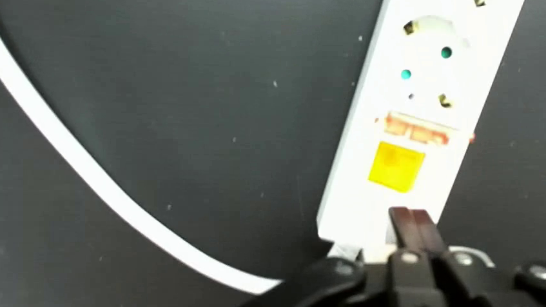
Prompt: Teleop here, how wide is the switch at x=396, y=167 so I can set the jaws in metres? Reply in plain English.
Response: The switch at x=396, y=167 measures 0.019 m across.

